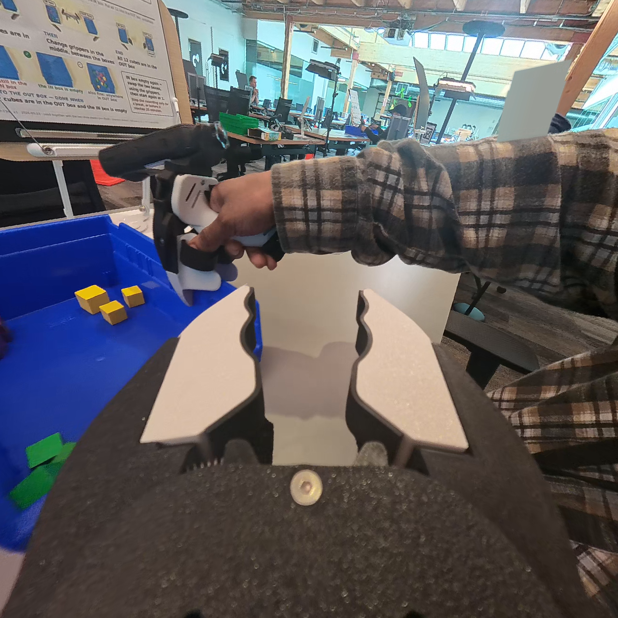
Let me know whether the table at (307, 385) is farther from the camera than 800 mm. No
Now find how far the table at (307, 385) is from pixel (428, 159). I need it in millimetres. Just the number. 261
How far is pixel (98, 348) from where the picture was taken? I need it in millimetres. Just the number. 305
Can you see whether pixel (266, 535) or pixel (29, 237) is farther from the camera? pixel (29, 237)
From where this photo was taken, how far away is pixel (592, 518)? I need it in millimetres. Just the number. 188
Pixel (428, 159) closer than 400 mm to the lens? Yes
Which sits further from the lens, pixel (494, 312) or pixel (54, 20)? pixel (494, 312)
Estimate the real-world distance between pixel (29, 237) and pixel (592, 518). I need it in millimetres. Just the number. 601
